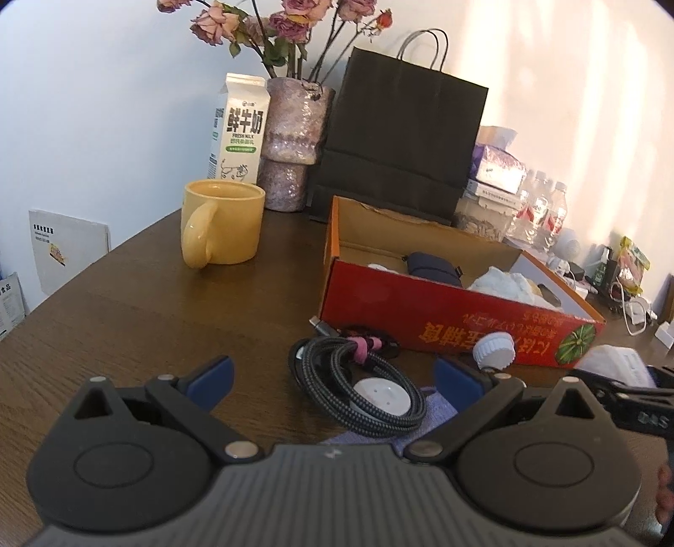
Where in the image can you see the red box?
(455, 324)

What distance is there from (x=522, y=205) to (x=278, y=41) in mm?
589

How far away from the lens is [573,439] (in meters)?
0.050

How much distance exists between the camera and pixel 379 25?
0.322m

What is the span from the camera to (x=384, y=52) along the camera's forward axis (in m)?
0.512

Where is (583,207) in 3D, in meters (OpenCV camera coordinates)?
(0.662, -0.196, 0.625)

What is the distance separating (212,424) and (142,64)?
0.832m

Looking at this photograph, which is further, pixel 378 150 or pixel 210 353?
pixel 378 150

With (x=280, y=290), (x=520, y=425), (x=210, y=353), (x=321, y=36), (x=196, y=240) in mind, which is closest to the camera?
(x=520, y=425)

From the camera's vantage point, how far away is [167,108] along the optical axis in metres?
0.569

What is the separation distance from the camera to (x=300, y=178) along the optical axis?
550 mm

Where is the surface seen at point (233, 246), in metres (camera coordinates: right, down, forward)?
(-0.111, -0.037, 0.332)

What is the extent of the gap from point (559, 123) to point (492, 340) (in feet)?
2.154

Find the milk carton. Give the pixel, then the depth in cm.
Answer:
(240,131), 44.5 cm

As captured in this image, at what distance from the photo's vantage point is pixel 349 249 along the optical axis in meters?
0.458

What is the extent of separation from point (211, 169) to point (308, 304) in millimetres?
327

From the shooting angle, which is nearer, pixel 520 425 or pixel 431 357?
pixel 520 425

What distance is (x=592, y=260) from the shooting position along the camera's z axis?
0.686 meters

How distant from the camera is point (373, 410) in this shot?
166mm
